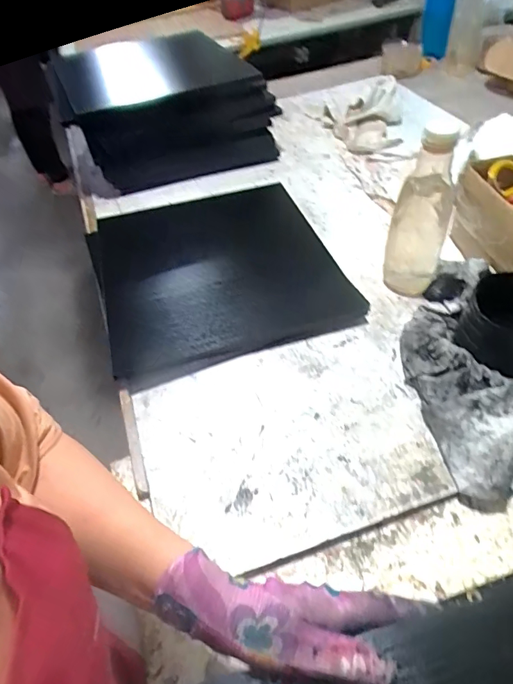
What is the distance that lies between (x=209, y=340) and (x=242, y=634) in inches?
14.96

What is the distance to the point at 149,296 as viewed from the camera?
0.707m

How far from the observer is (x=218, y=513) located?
0.479 meters

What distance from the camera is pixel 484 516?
476 mm

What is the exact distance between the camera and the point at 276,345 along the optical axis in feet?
2.077

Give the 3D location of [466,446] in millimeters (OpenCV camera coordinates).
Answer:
(218, 108, 479)

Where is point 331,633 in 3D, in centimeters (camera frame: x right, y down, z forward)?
(4.8, 18.7, 29.7)

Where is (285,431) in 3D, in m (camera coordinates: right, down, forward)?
(0.033, 0.104, 0.540)

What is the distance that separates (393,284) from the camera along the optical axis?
2.364 feet

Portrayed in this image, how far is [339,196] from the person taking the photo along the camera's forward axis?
97.6 cm

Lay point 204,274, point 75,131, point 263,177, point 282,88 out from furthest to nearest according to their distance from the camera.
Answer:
point 282,88, point 75,131, point 263,177, point 204,274

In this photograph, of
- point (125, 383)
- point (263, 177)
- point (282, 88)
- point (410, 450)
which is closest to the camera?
point (410, 450)

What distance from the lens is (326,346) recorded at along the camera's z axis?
640mm

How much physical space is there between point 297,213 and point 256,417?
1.523 feet

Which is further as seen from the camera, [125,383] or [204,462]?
[125,383]

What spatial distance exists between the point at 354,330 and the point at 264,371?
0.470 feet

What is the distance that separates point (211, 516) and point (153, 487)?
0.242 ft

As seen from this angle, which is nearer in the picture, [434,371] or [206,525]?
[206,525]

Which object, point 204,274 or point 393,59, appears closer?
point 204,274

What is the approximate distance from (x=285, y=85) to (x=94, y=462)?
1.612 m

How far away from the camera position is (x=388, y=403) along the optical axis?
56.4 cm

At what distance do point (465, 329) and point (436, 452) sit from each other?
0.152 metres

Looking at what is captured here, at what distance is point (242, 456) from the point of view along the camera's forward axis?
0.523m
